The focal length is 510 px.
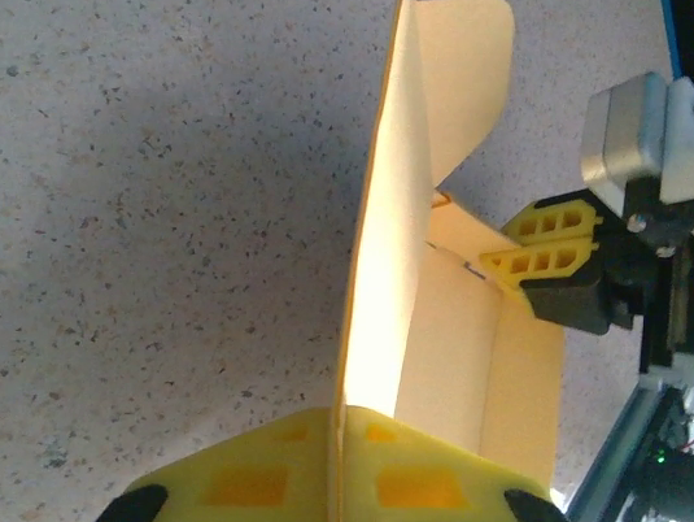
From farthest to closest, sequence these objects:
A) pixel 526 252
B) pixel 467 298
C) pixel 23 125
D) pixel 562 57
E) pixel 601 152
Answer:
pixel 562 57, pixel 467 298, pixel 526 252, pixel 601 152, pixel 23 125

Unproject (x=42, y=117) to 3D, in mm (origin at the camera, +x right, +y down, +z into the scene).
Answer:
(-99, -47, 158)

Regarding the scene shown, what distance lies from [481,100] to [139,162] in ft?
0.433

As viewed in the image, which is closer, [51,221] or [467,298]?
[51,221]

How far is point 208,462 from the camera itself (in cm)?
6.9

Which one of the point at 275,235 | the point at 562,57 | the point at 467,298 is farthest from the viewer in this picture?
the point at 562,57

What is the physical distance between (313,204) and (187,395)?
98 millimetres

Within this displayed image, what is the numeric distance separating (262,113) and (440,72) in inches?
3.07

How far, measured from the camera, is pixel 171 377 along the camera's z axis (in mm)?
189

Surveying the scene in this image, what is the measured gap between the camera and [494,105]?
8.03 inches

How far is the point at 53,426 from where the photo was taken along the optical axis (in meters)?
0.163

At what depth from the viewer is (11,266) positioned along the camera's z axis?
153mm

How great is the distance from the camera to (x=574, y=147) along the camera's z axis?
401 mm

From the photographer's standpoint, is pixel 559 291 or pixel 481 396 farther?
pixel 481 396

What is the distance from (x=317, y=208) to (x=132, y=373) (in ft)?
0.345

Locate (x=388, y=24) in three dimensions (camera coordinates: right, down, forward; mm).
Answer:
(22, -124, 262)

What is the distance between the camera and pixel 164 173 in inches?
7.29

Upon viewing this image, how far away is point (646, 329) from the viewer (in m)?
0.226

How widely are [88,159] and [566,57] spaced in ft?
1.193

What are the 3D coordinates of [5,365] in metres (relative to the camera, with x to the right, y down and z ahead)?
(-0.107, 0.033, 0.153)

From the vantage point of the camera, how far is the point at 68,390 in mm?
165

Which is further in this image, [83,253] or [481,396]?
[481,396]

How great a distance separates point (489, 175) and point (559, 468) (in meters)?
0.232
